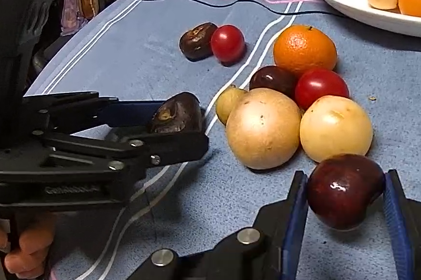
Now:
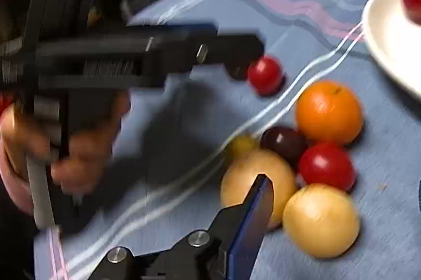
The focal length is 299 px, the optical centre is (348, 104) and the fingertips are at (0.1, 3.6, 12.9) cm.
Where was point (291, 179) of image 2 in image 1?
[295, 105]
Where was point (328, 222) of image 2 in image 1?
[350, 118]
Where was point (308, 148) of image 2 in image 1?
[299, 78]
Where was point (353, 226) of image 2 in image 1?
[368, 122]
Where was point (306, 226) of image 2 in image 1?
[330, 129]
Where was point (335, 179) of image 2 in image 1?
[335, 91]
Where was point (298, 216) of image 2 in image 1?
[317, 126]
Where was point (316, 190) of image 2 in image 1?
[326, 100]
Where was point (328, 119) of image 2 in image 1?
[310, 50]
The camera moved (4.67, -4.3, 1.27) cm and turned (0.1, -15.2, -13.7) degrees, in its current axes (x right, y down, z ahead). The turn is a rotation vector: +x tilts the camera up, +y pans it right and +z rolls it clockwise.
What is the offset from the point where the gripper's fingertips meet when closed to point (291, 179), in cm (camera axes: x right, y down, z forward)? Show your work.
Same point in image 1: (295, 105)
Lens distortion: small
Without the rotation = (295, 105) rotated by (-0.1, 15.2, 13.7) degrees = (375, 102)
Shift in x = 375 - 291 = 84 px
Pixels from centre = 375 - 348 = 27 px
Depth = (focal length · move right - pixels from centre · move ahead) / shift = (299 · 4.67 - 27 · 1.27) / 84 = (1396.33 - 34.29) / 84 = 1362.04 / 84 = 16.2 cm
Right of the camera ≈ -3.2 cm
Down from the camera ≈ 4.3 cm
Offset = (right, down, depth) - fingertips = (-3.2, 4.3, 16.2) - (0.1, 3.6, 12.9) = (-3.3, 0.7, 3.3) cm
Is that point where the fingertips would close? no
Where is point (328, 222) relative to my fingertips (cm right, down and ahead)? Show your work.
Same point in image 1: (350, 118)
Lens distortion: small
Without the rotation = (350, 118) rotated by (-0.1, 15.2, 13.7) degrees = (427, 129)
Shift in x = 427 - 328 = 99 px
Pixels from centre = 427 - 348 = 79 px
Depth = (focal length · move right - pixels from centre · move ahead) / shift = (299 · 4.67 - 79 · 1.27) / 99 = (1396.33 - 100.33) / 99 = 1296 / 99 = 13.1 cm
Right of the camera ≈ -0.9 cm
Down from the camera ≈ 5.5 cm
Offset = (right, down, depth) - fingertips = (-0.9, 5.5, 13.1) - (0.1, 3.6, 12.9) = (-1.0, 1.9, 0.2) cm
Is that point where the fingertips would close? no
